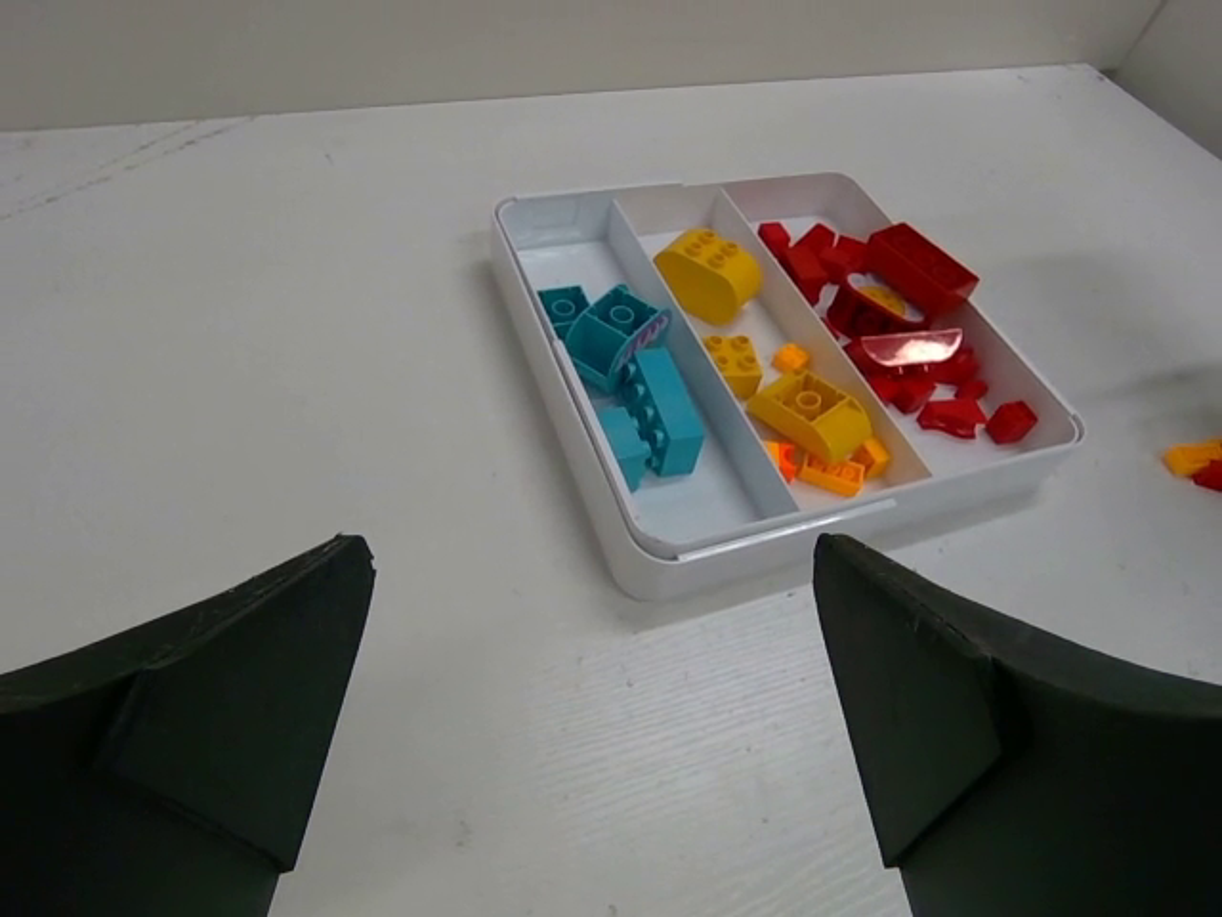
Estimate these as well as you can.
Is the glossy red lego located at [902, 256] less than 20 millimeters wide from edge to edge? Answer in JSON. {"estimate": false}
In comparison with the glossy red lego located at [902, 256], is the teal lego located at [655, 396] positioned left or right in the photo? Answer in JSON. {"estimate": "left"}
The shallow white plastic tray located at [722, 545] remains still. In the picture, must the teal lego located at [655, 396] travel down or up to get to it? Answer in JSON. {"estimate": "down"}
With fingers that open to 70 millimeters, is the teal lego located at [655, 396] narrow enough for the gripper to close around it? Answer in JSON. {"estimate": true}
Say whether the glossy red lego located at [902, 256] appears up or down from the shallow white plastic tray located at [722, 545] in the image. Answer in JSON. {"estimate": "up"}
